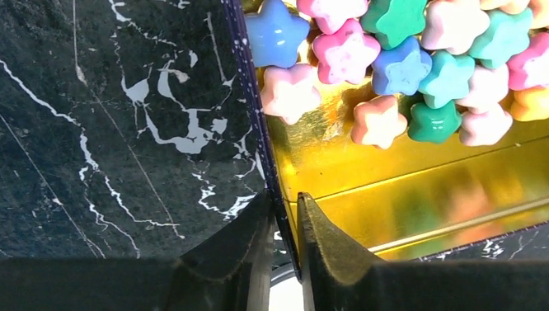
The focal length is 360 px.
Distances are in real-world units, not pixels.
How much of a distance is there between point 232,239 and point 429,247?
0.093 meters

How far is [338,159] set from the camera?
0.535 ft

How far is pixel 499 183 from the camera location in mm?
156

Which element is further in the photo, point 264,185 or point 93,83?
point 264,185

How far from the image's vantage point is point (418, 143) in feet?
0.531

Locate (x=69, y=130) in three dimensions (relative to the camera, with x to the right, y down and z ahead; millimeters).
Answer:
(-79, -10, 140)

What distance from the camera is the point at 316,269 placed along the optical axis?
0.231 feet

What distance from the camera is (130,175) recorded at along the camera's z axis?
157 millimetres

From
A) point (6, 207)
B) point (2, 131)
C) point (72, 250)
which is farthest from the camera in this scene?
point (72, 250)

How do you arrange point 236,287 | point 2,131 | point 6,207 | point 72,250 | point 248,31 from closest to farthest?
1. point 236,287
2. point 248,31
3. point 2,131
4. point 6,207
5. point 72,250

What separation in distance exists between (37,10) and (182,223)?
0.108 m

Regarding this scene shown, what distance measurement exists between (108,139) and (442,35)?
0.430 feet

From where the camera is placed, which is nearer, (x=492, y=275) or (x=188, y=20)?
(x=492, y=275)

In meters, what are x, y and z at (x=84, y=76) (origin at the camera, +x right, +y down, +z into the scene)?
(-0.067, -0.028, 0.128)

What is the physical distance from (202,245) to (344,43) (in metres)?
0.079

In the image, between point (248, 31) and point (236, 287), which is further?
point (248, 31)

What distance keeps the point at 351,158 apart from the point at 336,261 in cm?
9.3

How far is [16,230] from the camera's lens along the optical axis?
6.45 inches

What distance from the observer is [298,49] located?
0.129 m

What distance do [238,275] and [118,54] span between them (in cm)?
9.6

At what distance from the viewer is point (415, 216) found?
0.153 meters

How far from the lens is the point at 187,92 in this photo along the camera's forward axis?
0.139 m

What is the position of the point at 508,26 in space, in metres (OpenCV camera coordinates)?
(0.082, -0.045, 0.121)
